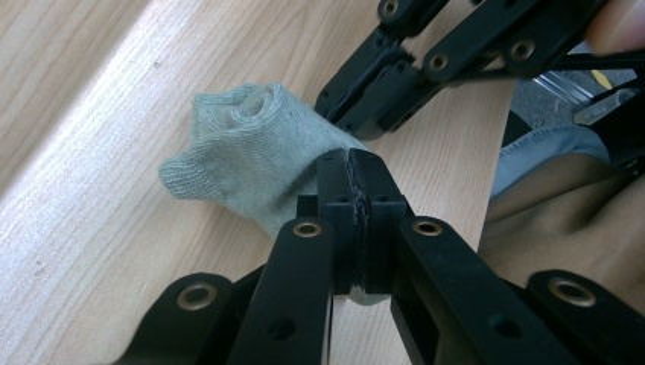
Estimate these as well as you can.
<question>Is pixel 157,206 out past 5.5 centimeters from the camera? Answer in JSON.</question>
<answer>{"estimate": true}</answer>
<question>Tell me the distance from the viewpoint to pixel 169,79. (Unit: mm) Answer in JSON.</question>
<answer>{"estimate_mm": 129}</answer>
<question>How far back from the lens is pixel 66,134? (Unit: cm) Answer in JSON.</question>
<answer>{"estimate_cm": 11.4}</answer>
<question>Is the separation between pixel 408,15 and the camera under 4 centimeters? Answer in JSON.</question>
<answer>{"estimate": false}</answer>
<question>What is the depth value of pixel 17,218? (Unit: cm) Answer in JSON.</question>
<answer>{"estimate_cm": 10.5}</answer>
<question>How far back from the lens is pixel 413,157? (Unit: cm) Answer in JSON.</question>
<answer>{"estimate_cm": 15.3}</answer>
